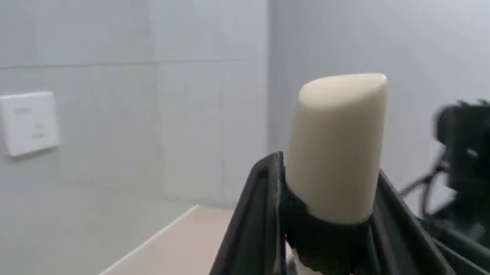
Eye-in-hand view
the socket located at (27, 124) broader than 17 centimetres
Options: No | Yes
No
